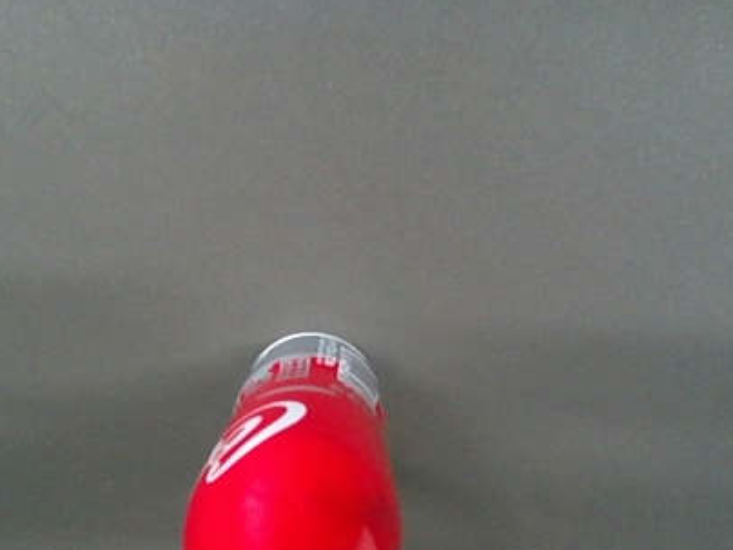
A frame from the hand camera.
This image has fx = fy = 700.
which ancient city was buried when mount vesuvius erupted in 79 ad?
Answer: pompeii
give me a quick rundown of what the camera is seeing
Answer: a red and silver coke container with white lettering sits at the bottom of the view, cut off by the edge. the rest is a plain grey surface with some soft shadows, and nothing else is on it.
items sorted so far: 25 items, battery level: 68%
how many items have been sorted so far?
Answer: 25 items have been sorted so far.
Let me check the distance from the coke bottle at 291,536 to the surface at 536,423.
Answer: Approximately 16.8 cm.
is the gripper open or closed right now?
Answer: can't tell, no gripper in view
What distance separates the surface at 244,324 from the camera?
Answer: Approximately 26.2 cm.
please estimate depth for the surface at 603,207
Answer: Approximately 26.5 cm.
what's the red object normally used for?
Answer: holding a drink
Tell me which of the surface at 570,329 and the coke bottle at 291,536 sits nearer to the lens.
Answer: The coke bottle at 291,536.
